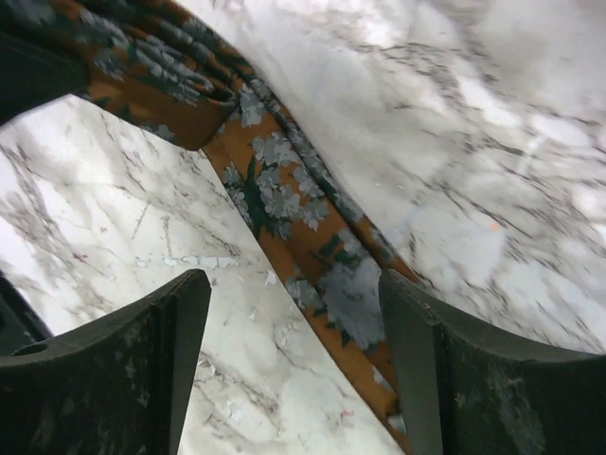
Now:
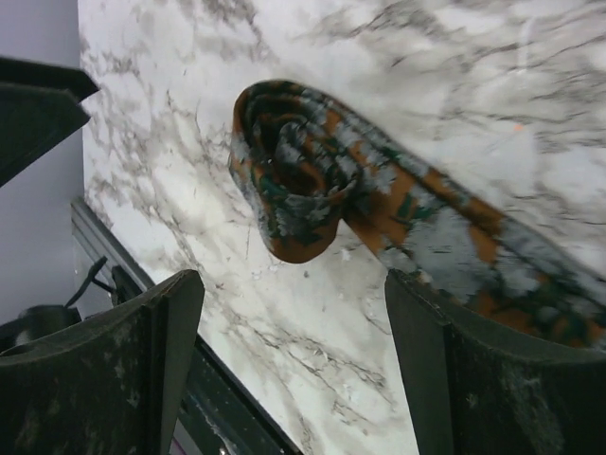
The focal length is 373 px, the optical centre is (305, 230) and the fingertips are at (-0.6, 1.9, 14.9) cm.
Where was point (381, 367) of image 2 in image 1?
[277, 394]
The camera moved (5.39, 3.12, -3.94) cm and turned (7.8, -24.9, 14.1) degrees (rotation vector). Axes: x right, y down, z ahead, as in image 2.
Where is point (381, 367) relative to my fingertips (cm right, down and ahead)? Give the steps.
In image 1: (277, 394)
Lens distortion: small
Without the rotation = (277, 394) rotated by (-7.8, 24.9, -14.1) degrees = (506, 459)
Shift in x = 506 - 381 = 125 px
Pixels from centre = 506 - 305 = 201 px
Depth = (focal length * move right - pixels from centre * move ahead) / shift = (373 * 5.39 - 201 * (-3.94)) / 125 = (2010.47 - (-791.94)) / 125 = 2802.41 / 125 = 22.4 cm
Right of the camera = (x - centre x) * depth / focal length = (381 - 305) * 22.4 / 373 = 4.6 cm
Down from the camera = (y - centre y) * depth / focal length = (367 - 230) * 22.4 / 373 = 8.2 cm
From the fingertips = (right, down, depth) - fingertips = (4.6, 8.2, 22.4) - (-0.6, 1.9, 14.9) = (5.2, 6.3, 7.5) cm
Between the fingers? no
